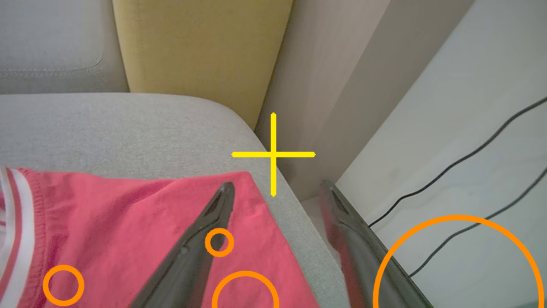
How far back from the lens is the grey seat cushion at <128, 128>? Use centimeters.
27.0
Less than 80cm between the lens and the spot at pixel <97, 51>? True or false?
true
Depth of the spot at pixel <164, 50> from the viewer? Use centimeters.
36.6
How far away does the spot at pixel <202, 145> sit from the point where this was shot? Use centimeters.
29.2
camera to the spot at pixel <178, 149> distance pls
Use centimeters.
26.9
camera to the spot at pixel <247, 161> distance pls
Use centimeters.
29.8
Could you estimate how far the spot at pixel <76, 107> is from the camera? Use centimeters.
27.0
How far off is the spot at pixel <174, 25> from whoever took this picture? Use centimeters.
34.1
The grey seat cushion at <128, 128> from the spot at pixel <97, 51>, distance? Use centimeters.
30.9
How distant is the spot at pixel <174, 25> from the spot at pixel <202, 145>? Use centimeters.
22.0
